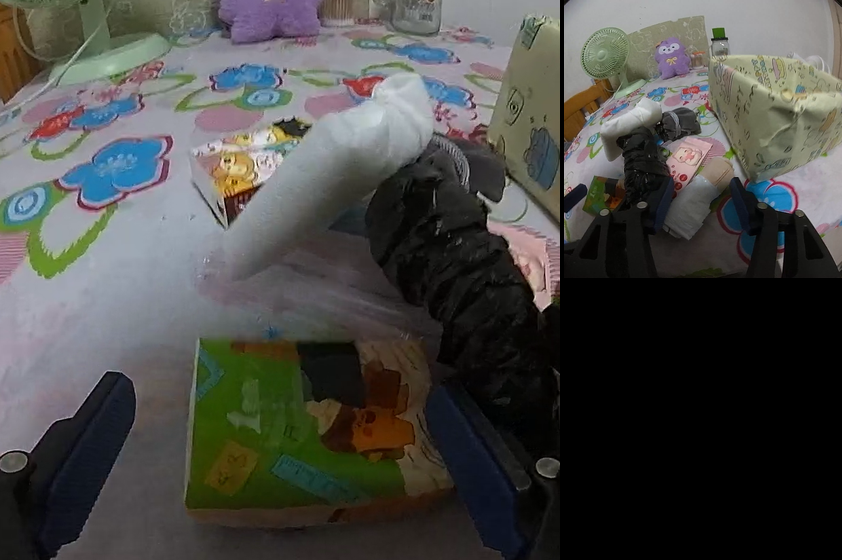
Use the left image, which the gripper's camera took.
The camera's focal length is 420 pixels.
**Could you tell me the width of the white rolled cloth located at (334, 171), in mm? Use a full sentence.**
In reality, the white rolled cloth located at (334, 171) is 25 millimetres wide.

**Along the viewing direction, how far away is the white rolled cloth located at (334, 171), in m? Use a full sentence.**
The white rolled cloth located at (334, 171) sits 0.115 metres from the camera.

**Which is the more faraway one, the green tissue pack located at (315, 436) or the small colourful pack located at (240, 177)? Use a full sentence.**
In terms of distance to the camera, between the green tissue pack located at (315, 436) and the small colourful pack located at (240, 177) the larger belongs to the small colourful pack.

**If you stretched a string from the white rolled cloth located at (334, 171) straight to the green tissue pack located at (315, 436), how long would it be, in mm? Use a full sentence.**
Going straight from the white rolled cloth located at (334, 171) to the green tissue pack located at (315, 436) covers 71 millimetres.

